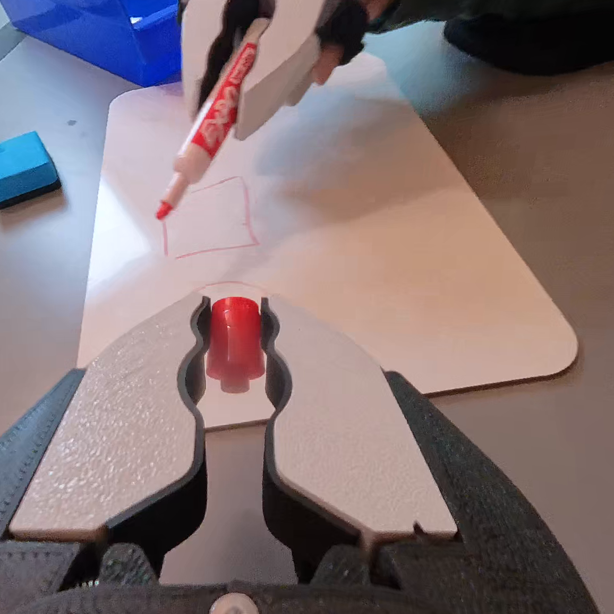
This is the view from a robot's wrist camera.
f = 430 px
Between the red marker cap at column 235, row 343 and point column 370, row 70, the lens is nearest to the red marker cap at column 235, row 343.
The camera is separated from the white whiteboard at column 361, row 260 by 10 inches.
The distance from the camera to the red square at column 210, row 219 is 10 inches.
